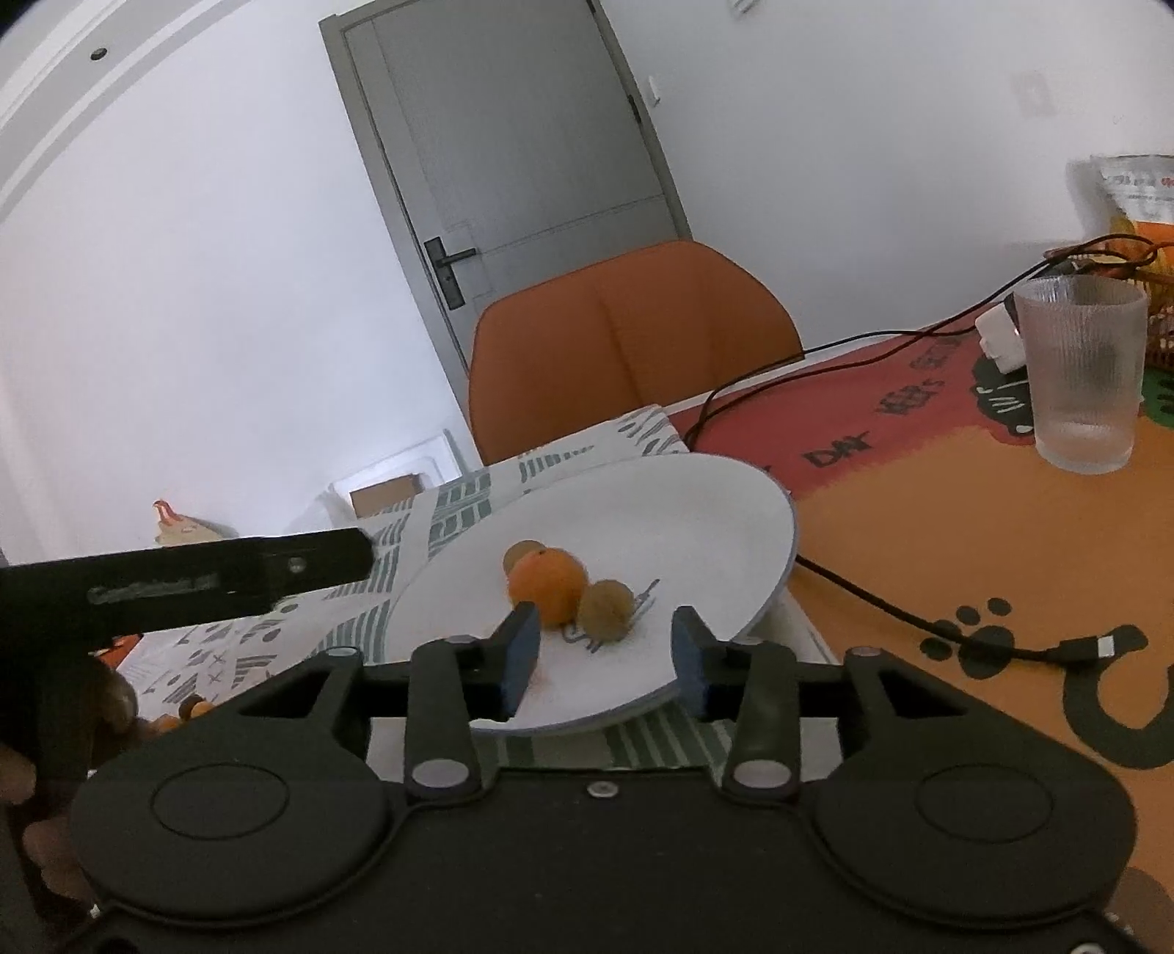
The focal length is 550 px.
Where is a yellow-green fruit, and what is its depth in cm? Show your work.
Position in the image: (609, 604)
Edges: (598, 642), (613, 580)
Apparent span = √((613 − 598)² + (642 − 580)²) = 64 px
Physical span ≈ 2.9 cm
Depth = focal length × physical span ÷ apparent span = 550 × 2.9 ÷ 64 = 24.9 cm
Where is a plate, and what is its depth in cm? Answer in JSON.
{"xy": [698, 531], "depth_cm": 28.4}
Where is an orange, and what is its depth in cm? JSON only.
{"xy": [548, 577], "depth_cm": 25.9}
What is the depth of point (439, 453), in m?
1.737
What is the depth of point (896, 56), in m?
0.495
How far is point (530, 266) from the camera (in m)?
1.599
